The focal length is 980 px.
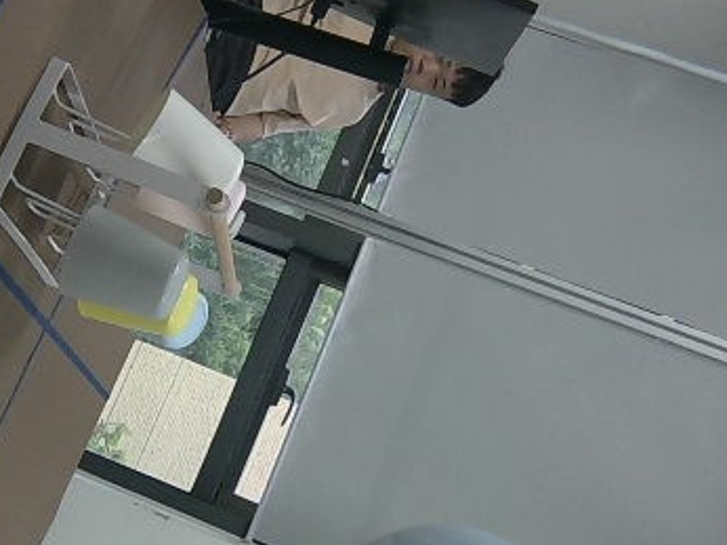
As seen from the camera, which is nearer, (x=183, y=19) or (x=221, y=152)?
(x=221, y=152)

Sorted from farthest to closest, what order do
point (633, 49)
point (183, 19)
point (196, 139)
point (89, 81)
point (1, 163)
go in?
point (633, 49) > point (183, 19) > point (89, 81) > point (196, 139) > point (1, 163)

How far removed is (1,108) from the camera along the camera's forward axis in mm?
698

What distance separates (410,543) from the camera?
0.875ft

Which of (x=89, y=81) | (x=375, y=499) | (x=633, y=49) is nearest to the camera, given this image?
(x=89, y=81)

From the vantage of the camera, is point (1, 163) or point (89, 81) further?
point (89, 81)

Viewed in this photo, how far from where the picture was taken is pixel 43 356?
99.5 centimetres

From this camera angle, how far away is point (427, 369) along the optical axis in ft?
9.044

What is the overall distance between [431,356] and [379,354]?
146 millimetres

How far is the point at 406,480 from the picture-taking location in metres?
2.669

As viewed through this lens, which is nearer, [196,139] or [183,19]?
[196,139]

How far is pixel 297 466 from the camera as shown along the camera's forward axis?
8.735 feet

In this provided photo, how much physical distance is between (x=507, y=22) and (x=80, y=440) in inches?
29.60

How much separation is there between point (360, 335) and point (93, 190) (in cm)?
185.4

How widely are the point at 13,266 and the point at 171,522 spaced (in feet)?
5.266

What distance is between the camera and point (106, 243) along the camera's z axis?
715mm

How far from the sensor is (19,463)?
3.423ft

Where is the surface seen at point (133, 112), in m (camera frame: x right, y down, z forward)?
(-0.237, -0.165, 0.997)

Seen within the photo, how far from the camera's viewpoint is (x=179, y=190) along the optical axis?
71.9cm

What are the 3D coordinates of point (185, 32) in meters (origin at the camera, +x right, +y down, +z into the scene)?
(-0.196, -0.264, 1.075)

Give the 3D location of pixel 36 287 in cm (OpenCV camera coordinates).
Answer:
(-30.9, 1.3, 90.0)

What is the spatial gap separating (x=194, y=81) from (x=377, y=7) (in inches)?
9.40

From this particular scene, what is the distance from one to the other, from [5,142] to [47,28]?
0.302 feet
